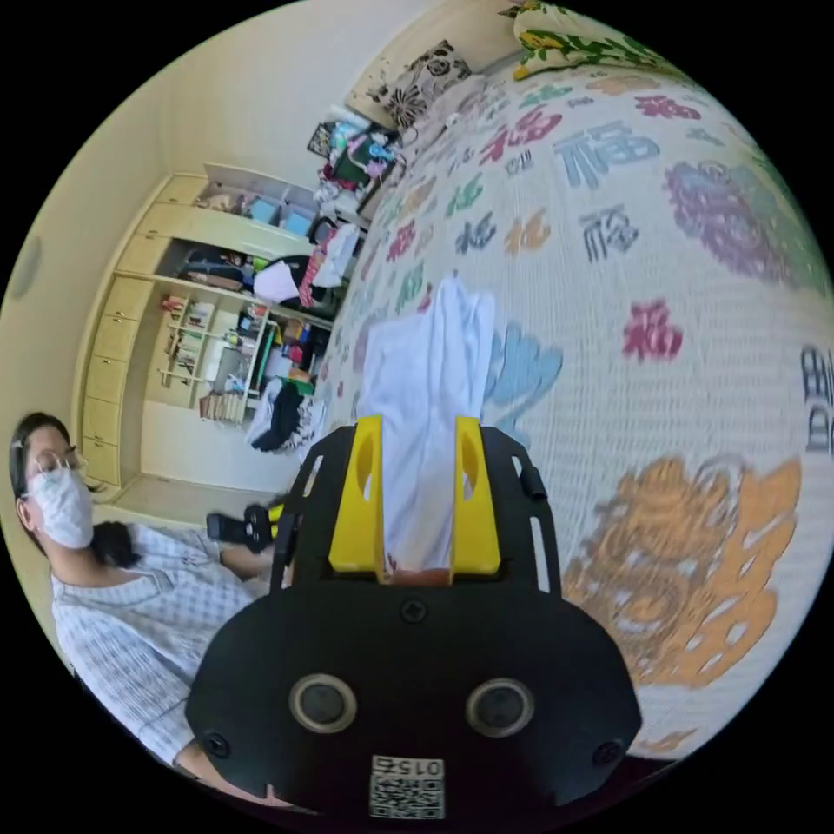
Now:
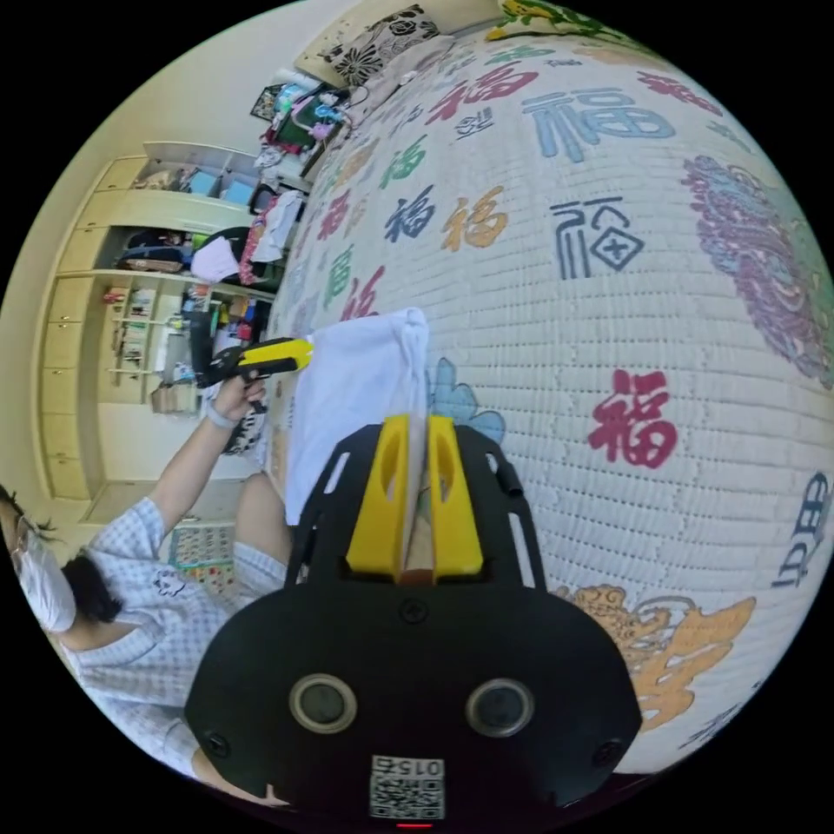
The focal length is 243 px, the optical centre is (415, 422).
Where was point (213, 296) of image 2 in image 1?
[270, 317]
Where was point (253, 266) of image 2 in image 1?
[313, 289]
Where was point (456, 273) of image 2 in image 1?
[517, 269]
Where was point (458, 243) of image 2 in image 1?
[516, 250]
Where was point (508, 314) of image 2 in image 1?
[557, 288]
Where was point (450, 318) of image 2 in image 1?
[514, 298]
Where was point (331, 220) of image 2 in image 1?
[398, 245]
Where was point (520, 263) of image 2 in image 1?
[562, 257]
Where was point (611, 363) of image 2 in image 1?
[628, 304]
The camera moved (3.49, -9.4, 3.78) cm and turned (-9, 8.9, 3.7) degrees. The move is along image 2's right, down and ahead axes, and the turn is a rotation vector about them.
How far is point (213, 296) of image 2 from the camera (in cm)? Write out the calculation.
Match in image 1: (270, 317)
Lens distortion: too large to triangulate
Depth by eye ≈ 172.5 cm
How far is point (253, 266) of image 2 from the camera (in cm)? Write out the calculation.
Match in image 1: (313, 289)
Lens distortion: too large to triangulate
Depth by eye ≈ 112.1 cm
